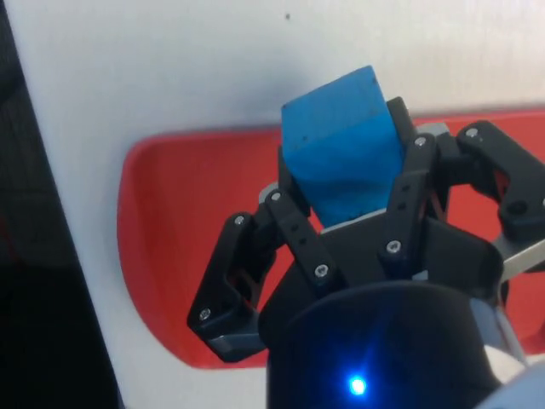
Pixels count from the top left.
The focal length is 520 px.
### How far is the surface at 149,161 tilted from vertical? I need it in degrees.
Approximately 60°

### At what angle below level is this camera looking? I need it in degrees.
Approximately 53°

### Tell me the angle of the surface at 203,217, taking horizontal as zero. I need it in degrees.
Approximately 3°

